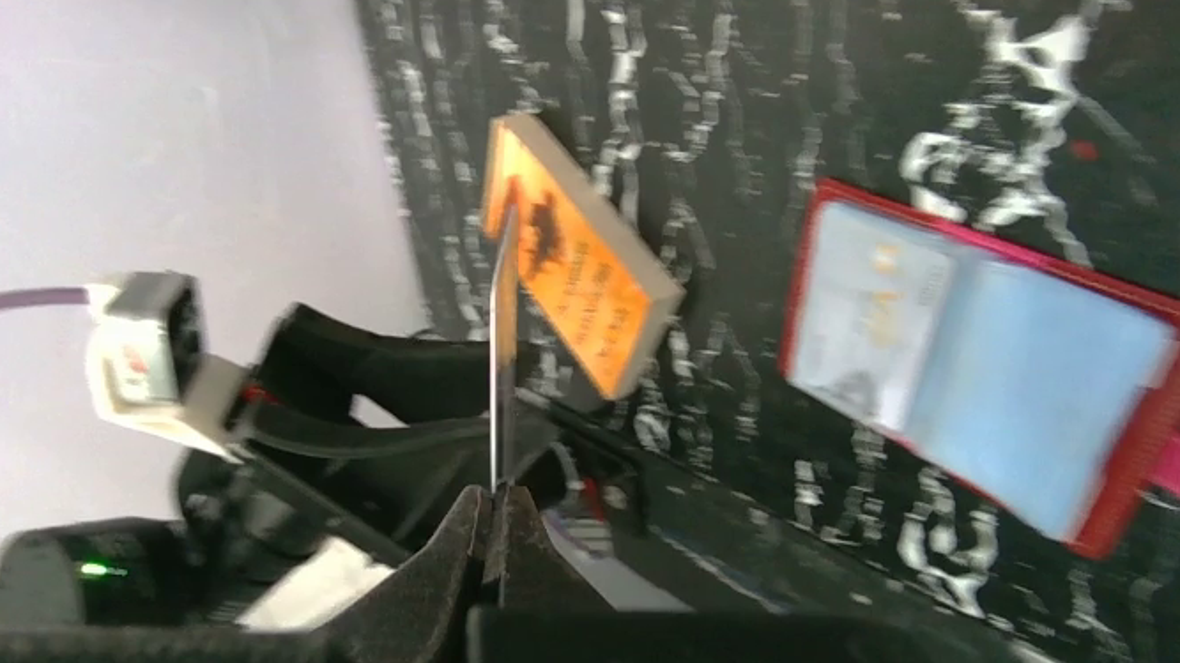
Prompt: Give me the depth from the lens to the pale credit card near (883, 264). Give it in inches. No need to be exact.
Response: I'd estimate 12 inches.

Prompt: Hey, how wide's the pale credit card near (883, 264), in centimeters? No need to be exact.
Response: Best guess: 6 centimeters.

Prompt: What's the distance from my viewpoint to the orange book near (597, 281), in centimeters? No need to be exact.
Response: The orange book near (597, 281) sits about 48 centimeters away.

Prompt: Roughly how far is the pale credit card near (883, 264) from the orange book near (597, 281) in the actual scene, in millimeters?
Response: Roughly 199 millimeters in a straight line.

